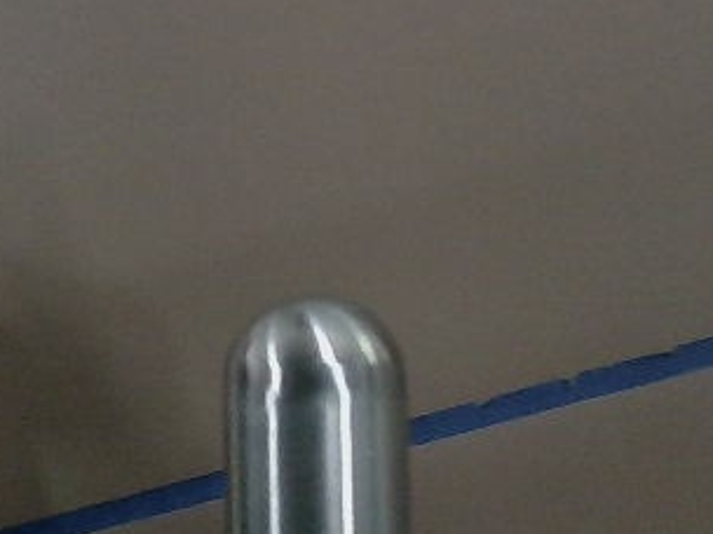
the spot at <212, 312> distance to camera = 39.5 cm.
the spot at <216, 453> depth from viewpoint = 39.5 cm.
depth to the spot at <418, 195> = 39.0 cm.
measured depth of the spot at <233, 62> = 39.3 cm.
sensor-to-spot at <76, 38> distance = 39.7 cm.
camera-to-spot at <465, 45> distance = 38.8 cm.
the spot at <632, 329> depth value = 38.5 cm.
